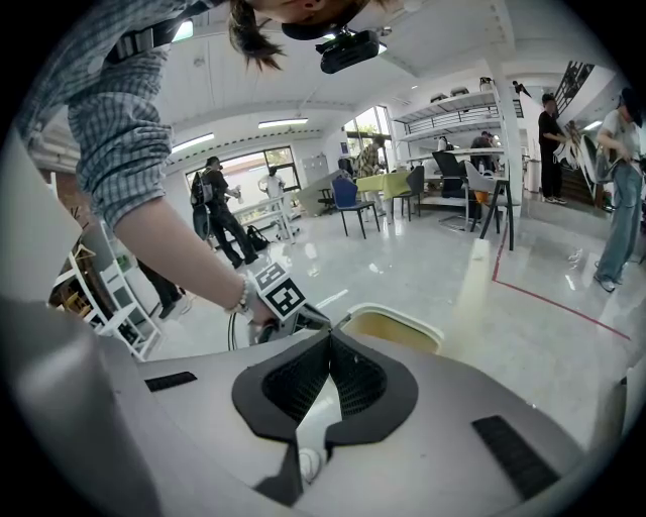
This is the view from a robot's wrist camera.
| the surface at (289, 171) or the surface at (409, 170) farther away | surface at (289, 171) |
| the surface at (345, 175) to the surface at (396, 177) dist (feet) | 10.8 |
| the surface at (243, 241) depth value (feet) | 6.6 |
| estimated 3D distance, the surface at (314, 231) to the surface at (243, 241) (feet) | 4.4 |
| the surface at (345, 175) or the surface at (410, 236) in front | surface at (410, 236) |
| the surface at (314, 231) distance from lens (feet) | 9.6 |
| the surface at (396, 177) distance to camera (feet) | 6.7 |
